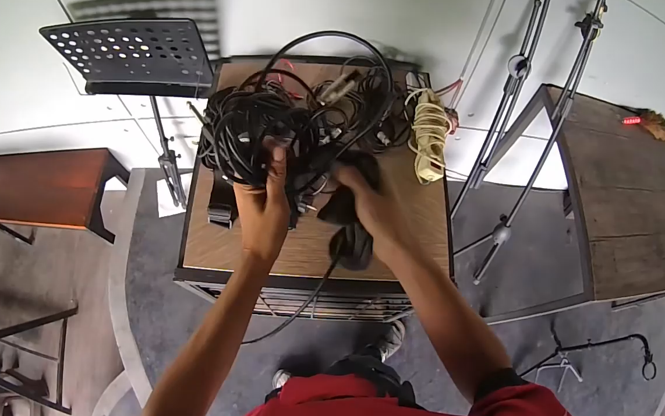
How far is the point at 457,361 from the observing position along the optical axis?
37.2 centimetres

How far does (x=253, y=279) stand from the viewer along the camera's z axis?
0.372 meters

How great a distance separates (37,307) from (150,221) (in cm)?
97.1

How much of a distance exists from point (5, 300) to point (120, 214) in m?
1.071

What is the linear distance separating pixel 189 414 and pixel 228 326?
10.6 cm

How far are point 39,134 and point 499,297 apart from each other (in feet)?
7.497

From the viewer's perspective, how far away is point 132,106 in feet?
3.805

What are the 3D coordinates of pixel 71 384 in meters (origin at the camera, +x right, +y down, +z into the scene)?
(-1.327, 0.939, 1.330)

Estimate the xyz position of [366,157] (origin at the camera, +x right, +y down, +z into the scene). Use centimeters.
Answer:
(3.8, -5.5, 39.2)

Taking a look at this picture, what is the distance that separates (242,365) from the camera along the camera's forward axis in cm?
126.9

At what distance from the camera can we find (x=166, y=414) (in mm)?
287

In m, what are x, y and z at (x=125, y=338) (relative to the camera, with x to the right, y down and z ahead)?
(-0.864, 0.562, 1.267)

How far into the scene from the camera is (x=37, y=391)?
1.182 m

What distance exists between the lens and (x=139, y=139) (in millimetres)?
1356

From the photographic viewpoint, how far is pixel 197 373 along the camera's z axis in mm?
315

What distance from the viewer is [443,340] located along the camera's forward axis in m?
0.375

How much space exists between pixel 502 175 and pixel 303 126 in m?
1.343
